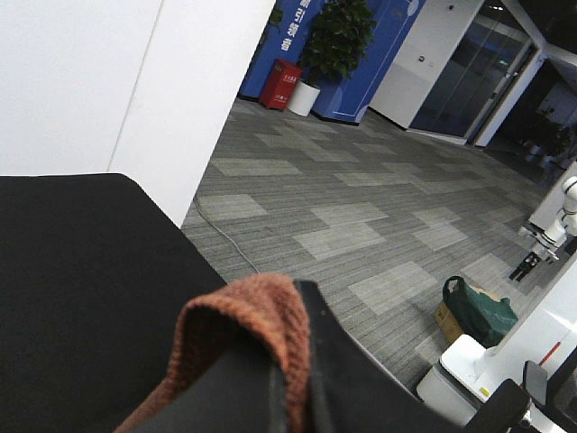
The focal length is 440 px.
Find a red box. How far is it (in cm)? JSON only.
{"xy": [281, 83], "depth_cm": 526.9}
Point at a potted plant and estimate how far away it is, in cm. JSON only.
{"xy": [338, 37], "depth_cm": 529.1}
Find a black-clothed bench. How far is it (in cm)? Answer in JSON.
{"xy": [82, 289], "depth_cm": 82.0}
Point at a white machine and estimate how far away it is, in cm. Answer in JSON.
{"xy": [557, 223], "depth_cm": 178.7}
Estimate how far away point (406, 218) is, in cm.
401.2
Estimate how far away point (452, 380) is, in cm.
194.8
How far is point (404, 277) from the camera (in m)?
3.028
